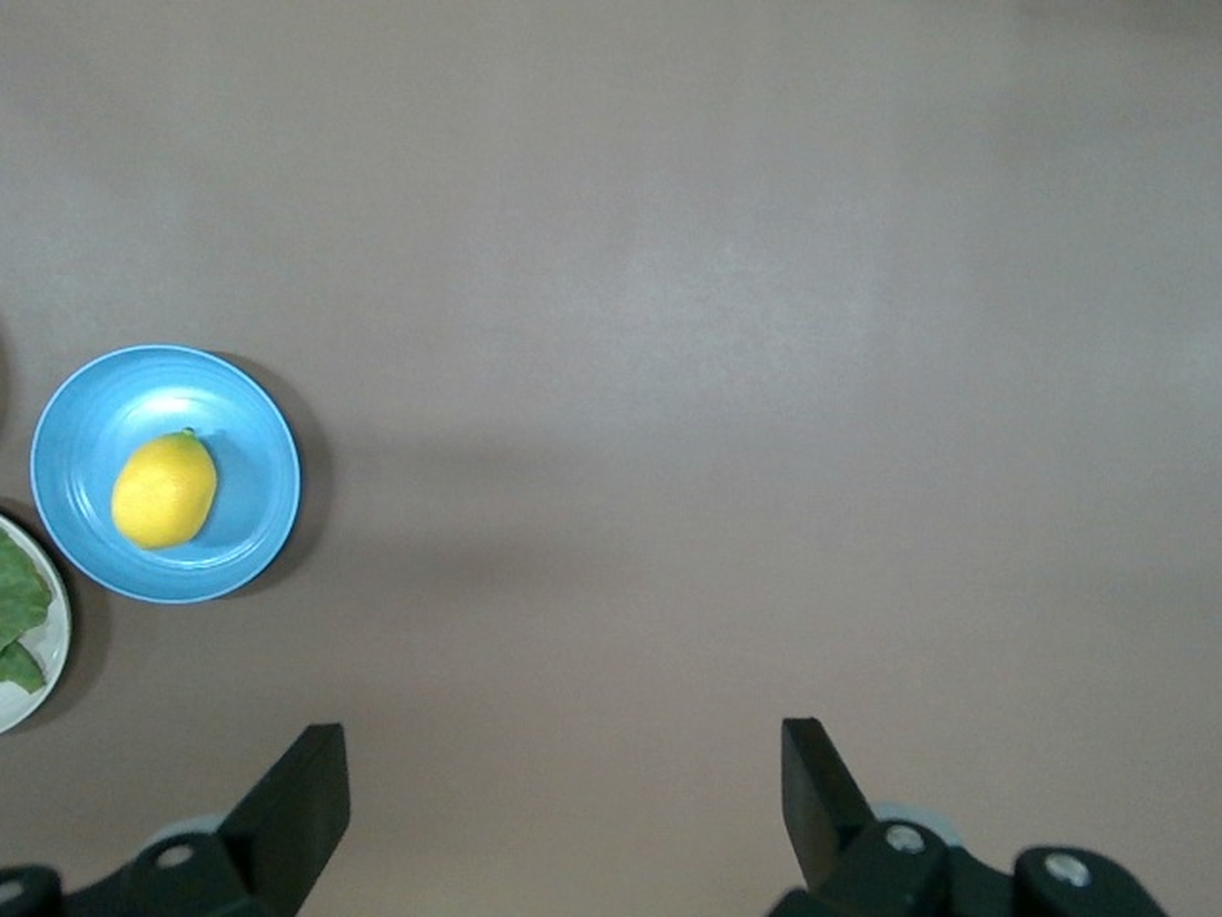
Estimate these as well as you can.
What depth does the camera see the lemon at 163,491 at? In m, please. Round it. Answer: 0.52
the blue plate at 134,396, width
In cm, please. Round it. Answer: 20
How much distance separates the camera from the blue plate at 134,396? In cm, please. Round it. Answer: 57
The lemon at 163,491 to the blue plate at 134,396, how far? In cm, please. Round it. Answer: 10
